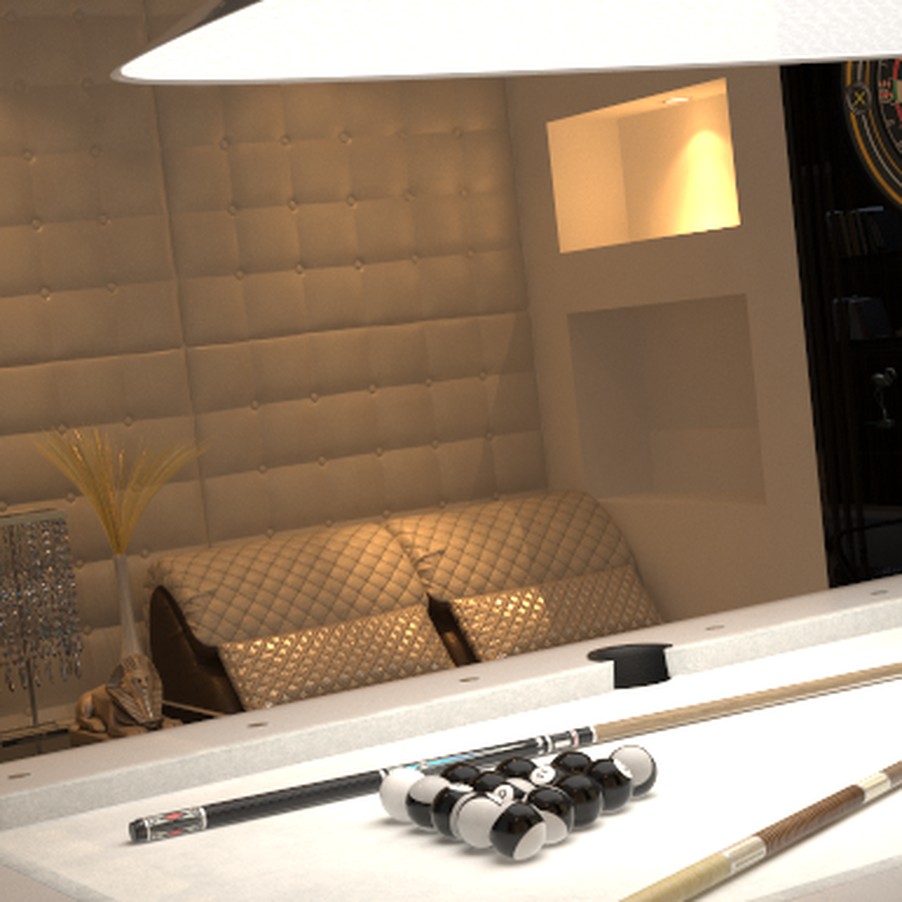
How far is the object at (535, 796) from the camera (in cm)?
218.0
